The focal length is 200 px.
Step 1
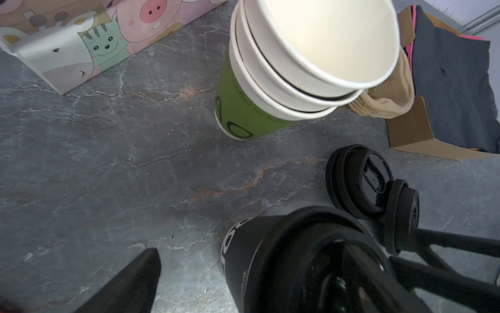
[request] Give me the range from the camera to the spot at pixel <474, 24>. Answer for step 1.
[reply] approx. 549 mm
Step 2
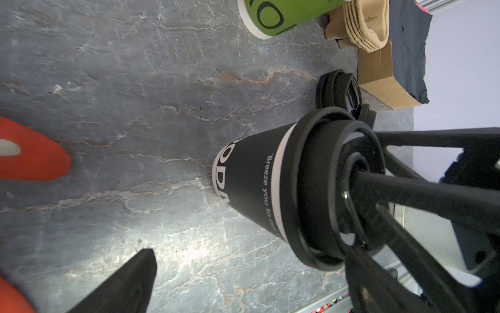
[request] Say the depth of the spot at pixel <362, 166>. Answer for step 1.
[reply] approx. 229 mm
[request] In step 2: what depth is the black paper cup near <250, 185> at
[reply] approx. 117 mm
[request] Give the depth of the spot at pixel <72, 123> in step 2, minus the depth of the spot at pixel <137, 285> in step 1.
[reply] 47 mm
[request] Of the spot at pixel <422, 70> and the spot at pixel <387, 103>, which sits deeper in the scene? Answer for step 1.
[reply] the spot at pixel <422, 70>
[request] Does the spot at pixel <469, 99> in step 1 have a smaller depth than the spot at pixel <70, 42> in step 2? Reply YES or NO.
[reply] NO
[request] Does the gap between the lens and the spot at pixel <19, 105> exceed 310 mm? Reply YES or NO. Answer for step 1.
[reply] NO
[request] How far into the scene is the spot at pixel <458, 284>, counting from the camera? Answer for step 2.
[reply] approx. 75 mm
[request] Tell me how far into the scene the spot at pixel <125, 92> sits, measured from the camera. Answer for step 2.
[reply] approx. 145 mm
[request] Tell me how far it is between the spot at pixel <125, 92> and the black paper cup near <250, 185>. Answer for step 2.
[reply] approx. 115 mm
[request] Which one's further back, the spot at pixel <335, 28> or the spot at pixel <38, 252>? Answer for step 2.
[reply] the spot at pixel <335, 28>
